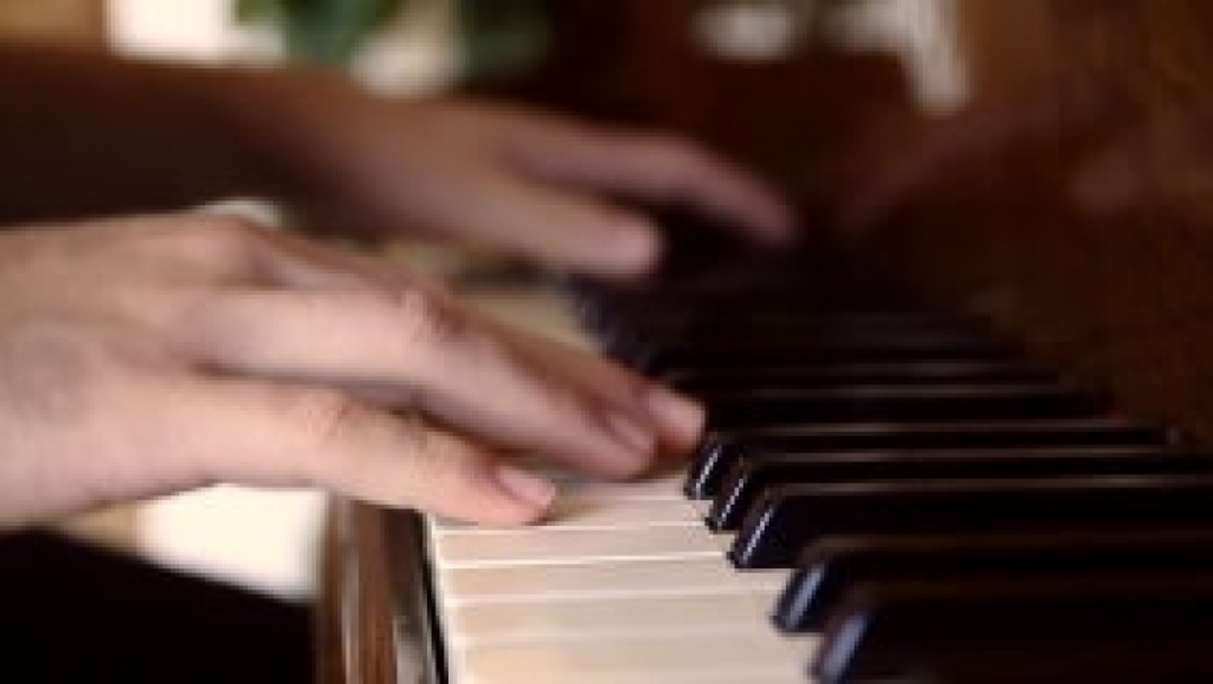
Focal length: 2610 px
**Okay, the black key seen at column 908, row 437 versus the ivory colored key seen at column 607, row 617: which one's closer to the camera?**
It looks like the ivory colored key is nearer.

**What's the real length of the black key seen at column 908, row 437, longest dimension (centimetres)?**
My estimate is 8.7 cm.

